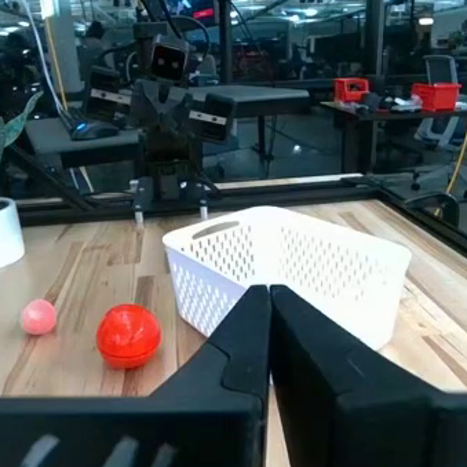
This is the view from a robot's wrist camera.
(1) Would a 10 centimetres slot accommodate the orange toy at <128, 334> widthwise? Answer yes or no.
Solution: yes
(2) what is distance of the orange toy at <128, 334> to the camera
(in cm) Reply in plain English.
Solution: Its depth is about 36.9 centimetres.
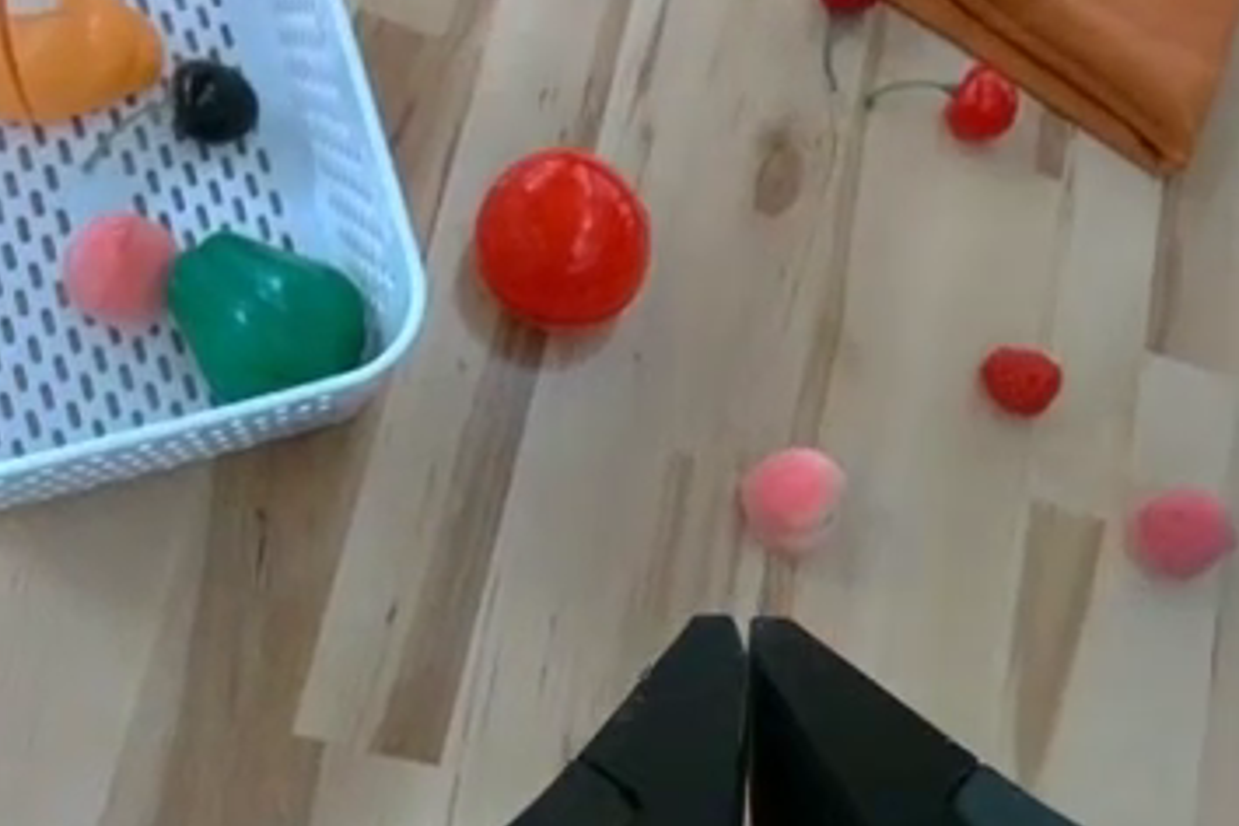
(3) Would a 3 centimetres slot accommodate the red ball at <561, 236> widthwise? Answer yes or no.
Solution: no
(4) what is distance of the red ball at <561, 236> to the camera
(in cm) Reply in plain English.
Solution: Its depth is about 33.9 centimetres.
